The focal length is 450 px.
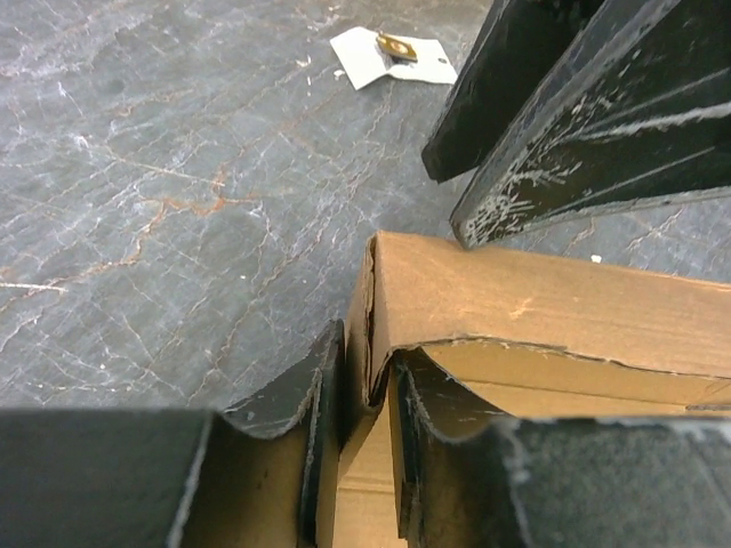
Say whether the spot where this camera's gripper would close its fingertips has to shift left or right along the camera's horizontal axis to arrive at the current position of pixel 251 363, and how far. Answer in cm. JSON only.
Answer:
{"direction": "left", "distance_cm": 5.0}

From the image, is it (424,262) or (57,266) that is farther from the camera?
(57,266)

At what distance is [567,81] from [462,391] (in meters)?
0.069

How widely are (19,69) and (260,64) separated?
0.440 feet

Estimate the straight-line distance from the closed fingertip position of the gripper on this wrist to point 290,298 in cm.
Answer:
7.4

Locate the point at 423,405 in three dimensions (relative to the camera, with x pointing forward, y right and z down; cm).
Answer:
(8.0, 0.9, 2.3)

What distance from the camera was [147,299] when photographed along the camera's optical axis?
0.200 m

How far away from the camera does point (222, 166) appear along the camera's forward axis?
0.244 m

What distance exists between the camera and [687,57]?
0.308 ft

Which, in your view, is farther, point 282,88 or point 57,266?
point 282,88

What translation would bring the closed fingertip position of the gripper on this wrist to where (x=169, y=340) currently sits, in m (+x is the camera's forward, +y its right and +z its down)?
(0.044, -0.085, 0.009)

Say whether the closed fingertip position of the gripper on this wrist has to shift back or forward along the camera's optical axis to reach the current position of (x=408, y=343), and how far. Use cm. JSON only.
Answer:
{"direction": "back", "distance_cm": 5.1}

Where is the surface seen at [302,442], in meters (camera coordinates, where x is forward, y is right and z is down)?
(0.066, -0.010, 0.025)

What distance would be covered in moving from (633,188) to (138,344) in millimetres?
190

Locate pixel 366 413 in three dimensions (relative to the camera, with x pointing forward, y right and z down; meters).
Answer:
(0.110, -0.002, 0.034)

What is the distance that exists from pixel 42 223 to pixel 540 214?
21.9 centimetres

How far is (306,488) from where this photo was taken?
0.230 ft

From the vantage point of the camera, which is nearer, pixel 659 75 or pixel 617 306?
pixel 659 75

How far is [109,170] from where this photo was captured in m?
0.229

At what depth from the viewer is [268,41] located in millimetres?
303

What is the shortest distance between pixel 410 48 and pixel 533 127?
0.818 feet

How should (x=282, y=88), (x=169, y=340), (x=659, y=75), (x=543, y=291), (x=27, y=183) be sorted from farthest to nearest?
(x=282, y=88) → (x=27, y=183) → (x=169, y=340) → (x=543, y=291) → (x=659, y=75)

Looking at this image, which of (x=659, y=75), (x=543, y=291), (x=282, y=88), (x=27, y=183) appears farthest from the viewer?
(x=282, y=88)

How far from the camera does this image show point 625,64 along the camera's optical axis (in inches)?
3.67

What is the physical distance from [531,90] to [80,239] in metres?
0.203

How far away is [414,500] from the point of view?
72mm

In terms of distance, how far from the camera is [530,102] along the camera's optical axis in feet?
0.339
